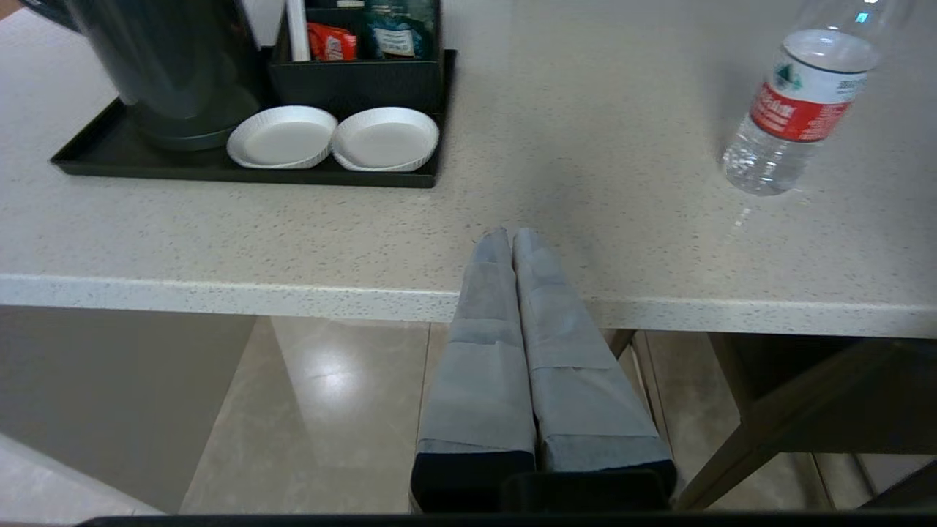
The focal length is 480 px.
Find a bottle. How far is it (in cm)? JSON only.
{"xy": [831, 50], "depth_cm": 32.5}
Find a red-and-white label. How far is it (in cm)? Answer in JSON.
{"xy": [805, 97], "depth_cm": 34.7}
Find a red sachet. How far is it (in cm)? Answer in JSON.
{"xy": [333, 42], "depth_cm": 48.1}
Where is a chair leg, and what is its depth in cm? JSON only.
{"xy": [736, 460], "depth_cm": 62.4}
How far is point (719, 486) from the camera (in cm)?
68.6
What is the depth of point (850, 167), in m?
0.447
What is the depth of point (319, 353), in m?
1.289
